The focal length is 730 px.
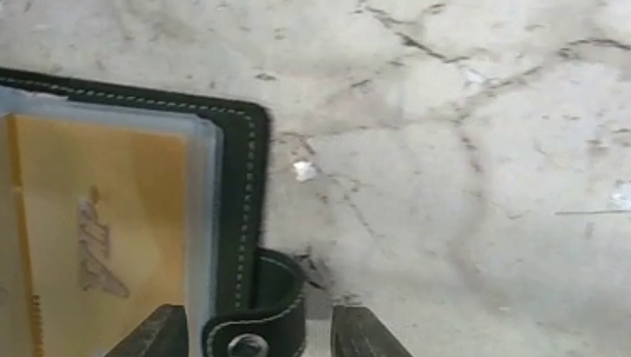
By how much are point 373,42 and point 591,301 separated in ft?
0.291

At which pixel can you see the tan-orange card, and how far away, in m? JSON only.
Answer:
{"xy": [144, 186], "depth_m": 0.200}

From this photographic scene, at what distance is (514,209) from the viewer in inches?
7.45

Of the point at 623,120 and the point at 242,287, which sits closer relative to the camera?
the point at 623,120

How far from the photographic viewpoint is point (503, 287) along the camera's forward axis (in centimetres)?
19.5

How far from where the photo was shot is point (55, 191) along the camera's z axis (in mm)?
206

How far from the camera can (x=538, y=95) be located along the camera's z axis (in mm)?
182

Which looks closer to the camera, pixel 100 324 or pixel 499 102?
pixel 499 102

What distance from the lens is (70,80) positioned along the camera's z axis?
0.205m

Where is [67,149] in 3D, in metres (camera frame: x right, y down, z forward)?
(-0.070, -0.008, 0.202)

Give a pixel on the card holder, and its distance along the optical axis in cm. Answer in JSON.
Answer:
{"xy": [246, 169], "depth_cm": 19.8}

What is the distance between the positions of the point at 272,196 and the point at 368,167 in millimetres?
28

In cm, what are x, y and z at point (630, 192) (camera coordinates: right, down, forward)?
(7.8, 0.4, 18.2)

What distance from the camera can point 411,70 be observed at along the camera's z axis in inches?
7.34

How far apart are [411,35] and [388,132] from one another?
0.082 ft

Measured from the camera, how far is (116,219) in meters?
0.204

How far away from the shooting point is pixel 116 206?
20.3 cm
